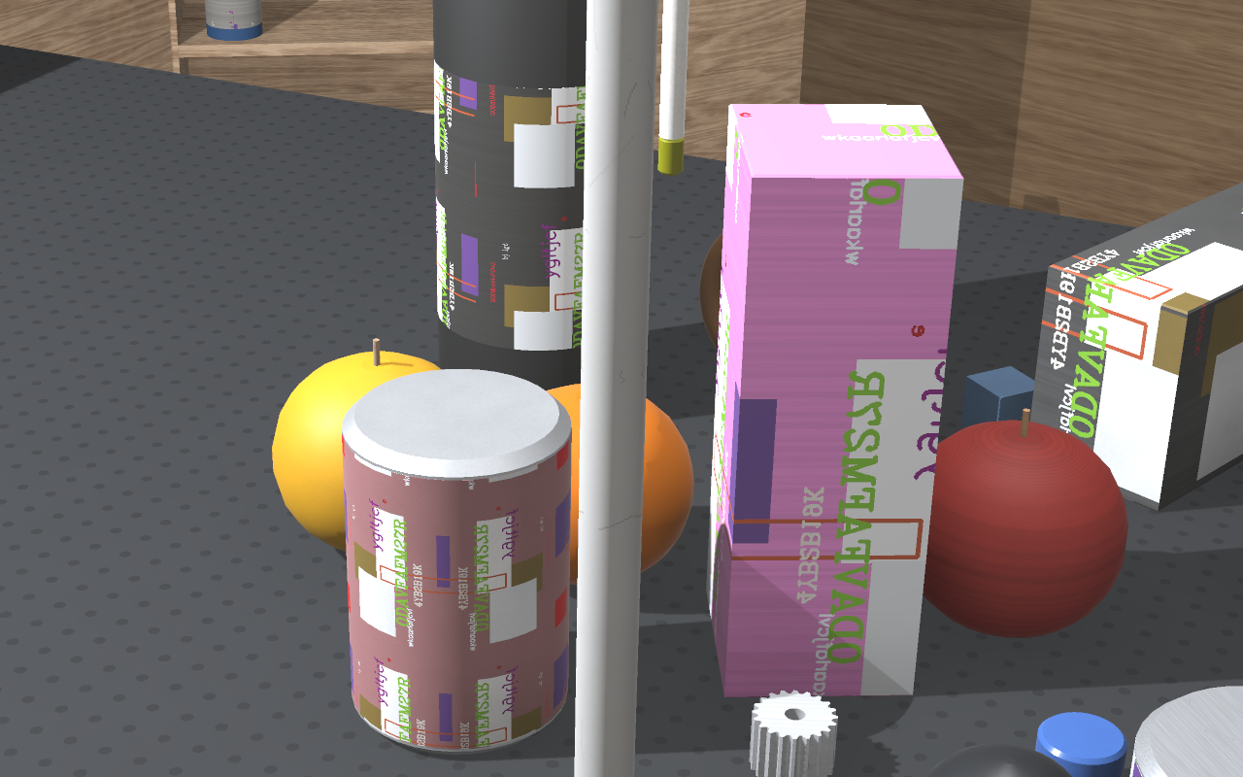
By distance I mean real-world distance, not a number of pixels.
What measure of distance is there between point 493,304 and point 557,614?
8.78 inches

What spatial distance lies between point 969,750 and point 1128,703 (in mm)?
140

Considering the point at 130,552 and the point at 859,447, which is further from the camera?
the point at 130,552

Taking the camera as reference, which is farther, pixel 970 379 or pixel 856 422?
pixel 970 379

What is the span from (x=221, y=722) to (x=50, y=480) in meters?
0.20

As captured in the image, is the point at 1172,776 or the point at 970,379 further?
the point at 970,379

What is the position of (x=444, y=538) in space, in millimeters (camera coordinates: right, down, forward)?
(-55, 47, 657)

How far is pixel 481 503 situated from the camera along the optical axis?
0.65 m

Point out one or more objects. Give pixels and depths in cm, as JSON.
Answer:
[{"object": "gear", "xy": [792, 736], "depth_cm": 67.7}]

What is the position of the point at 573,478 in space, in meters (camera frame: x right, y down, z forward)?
(-0.017, 0.032, 0.755)

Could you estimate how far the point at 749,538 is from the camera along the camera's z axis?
703 mm

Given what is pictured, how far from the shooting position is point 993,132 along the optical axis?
3498 millimetres

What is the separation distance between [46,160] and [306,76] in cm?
165.4

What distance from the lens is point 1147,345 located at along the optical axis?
2.750 ft

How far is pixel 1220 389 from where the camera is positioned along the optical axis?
86.2 centimetres

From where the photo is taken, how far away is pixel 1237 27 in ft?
10.45

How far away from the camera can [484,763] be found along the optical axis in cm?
69.3

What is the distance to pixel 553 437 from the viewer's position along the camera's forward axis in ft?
2.19
